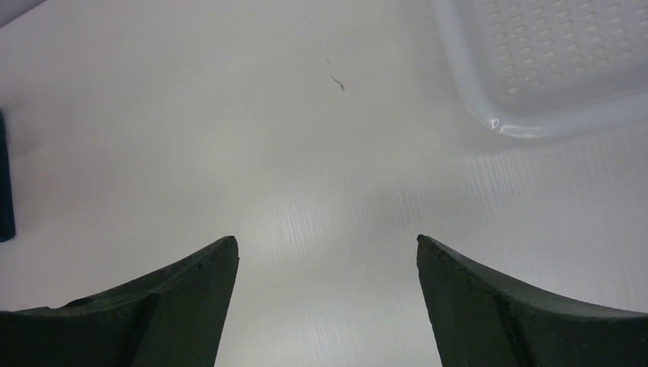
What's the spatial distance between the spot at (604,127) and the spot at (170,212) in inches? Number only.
17.2

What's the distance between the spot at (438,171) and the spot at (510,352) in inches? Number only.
9.5

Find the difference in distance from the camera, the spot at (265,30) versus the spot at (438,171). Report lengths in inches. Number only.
2.0

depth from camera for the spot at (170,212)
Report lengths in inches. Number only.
15.6

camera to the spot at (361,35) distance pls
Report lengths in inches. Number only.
12.6

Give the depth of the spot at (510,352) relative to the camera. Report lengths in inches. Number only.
2.9

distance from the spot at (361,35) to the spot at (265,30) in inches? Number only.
4.2

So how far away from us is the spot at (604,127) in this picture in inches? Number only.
10.2

